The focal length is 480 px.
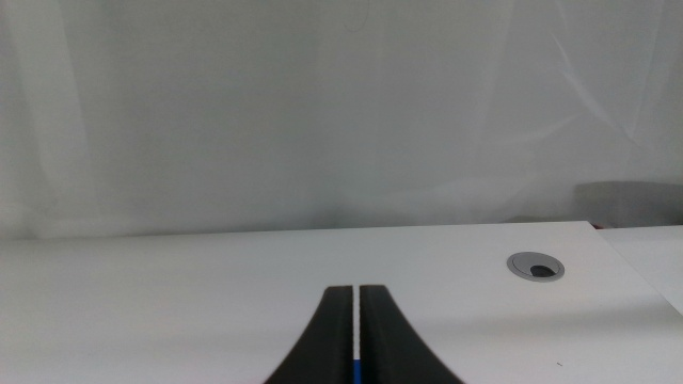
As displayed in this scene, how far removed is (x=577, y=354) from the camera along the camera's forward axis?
1.293 feet

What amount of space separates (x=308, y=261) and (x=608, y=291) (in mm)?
304

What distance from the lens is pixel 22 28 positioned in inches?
19.80

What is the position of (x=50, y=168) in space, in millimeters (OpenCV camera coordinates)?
(-332, -31, 568)

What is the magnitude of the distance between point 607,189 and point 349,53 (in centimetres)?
40.1

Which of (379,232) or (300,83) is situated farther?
(379,232)

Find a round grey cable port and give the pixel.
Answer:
[536, 265]

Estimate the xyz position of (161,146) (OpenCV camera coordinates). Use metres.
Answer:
(-0.203, -0.056, 0.569)

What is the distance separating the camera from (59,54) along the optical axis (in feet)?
1.696

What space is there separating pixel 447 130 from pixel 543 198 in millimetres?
176

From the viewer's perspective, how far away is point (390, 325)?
0.094 meters

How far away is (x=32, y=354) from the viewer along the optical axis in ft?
1.362

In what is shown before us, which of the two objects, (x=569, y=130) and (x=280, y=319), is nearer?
(x=280, y=319)

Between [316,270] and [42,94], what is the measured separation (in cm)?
35.8

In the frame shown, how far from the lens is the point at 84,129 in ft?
1.812

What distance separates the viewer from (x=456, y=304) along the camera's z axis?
458 millimetres

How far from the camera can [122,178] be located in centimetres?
58.1

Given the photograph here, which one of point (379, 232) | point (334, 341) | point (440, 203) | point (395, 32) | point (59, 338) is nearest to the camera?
point (334, 341)
